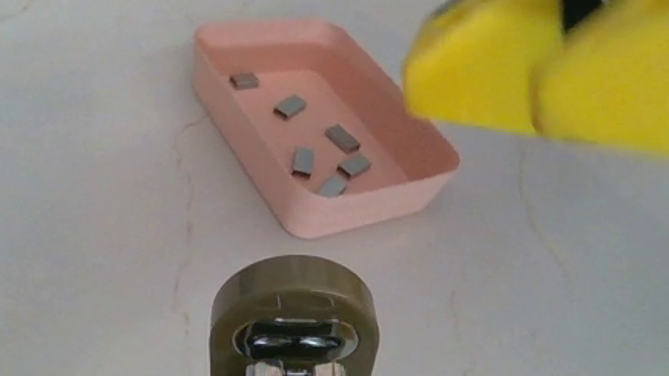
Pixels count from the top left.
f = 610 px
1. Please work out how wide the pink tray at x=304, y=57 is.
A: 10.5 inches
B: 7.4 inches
B: 7.4 inches
